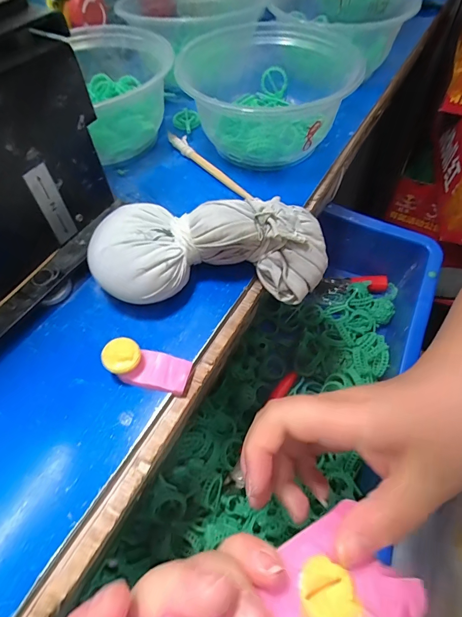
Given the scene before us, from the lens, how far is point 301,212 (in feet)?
0.731

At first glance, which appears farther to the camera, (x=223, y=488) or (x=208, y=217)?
(x=223, y=488)

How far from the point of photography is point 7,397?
0.193 meters

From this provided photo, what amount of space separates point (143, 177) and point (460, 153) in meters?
0.430

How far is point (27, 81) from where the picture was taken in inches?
6.56

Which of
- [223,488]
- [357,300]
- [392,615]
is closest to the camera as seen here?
[392,615]

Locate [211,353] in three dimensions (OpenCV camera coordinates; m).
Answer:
(-0.011, 0.026, 0.208)

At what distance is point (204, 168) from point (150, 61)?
0.347 feet

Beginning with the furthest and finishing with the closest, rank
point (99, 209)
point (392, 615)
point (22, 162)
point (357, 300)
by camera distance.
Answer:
point (357, 300) > point (99, 209) > point (22, 162) > point (392, 615)

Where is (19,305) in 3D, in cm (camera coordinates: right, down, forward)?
(-12.2, -0.2, 20.7)

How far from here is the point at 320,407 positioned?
17.5cm

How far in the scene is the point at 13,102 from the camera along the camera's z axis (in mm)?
165

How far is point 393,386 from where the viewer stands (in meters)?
0.191

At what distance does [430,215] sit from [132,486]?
60.9 cm

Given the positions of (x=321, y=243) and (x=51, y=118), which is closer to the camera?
(x=51, y=118)

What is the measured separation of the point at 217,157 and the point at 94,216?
0.392ft

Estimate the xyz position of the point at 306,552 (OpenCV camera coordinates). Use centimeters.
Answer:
(3.1, 10.1, 14.9)

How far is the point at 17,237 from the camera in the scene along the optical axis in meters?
0.199

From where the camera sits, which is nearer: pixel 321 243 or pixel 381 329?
pixel 321 243

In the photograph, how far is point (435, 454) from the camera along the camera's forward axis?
0.524 feet

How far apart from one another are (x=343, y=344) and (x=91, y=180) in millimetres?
256

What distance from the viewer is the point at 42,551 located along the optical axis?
15.4cm

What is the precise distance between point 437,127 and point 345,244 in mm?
326
